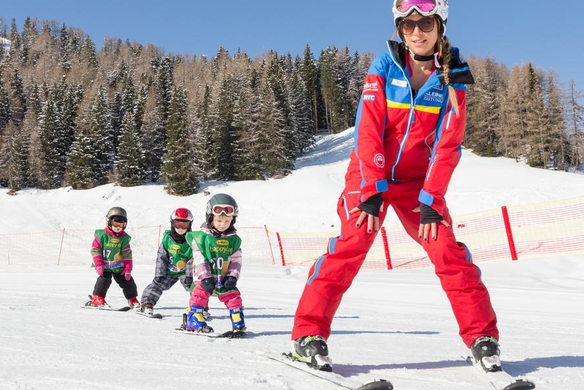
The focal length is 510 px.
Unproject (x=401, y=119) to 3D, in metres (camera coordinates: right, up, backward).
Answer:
(0.62, 0.42, -2.86)

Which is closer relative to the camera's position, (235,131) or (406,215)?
(406,215)

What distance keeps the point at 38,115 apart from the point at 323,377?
6466cm

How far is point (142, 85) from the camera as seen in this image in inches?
2820

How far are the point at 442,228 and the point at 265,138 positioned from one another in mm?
49716

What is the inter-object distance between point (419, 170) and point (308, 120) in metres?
65.1

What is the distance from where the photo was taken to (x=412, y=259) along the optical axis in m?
18.2

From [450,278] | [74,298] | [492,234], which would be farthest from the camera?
[492,234]

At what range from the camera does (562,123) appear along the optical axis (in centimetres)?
5315

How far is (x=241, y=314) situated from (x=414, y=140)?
2309 millimetres

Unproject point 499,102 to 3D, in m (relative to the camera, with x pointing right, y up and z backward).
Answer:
(24.81, 11.08, -60.47)

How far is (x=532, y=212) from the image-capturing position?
83.2ft

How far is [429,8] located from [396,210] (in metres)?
1.16

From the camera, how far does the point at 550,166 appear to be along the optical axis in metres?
55.1

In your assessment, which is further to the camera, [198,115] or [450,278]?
[198,115]

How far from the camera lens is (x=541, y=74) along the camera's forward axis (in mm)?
71177

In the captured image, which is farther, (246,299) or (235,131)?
(235,131)

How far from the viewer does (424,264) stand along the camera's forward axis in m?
16.3

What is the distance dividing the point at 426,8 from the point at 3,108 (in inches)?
2931

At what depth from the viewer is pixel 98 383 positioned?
82.6 inches

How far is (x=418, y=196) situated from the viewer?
9.23ft

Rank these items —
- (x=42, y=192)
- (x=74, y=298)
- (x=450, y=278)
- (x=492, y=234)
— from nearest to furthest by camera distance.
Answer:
(x=450, y=278)
(x=74, y=298)
(x=492, y=234)
(x=42, y=192)

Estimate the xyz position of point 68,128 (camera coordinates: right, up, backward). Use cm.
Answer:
(-2548, 758, -5737)
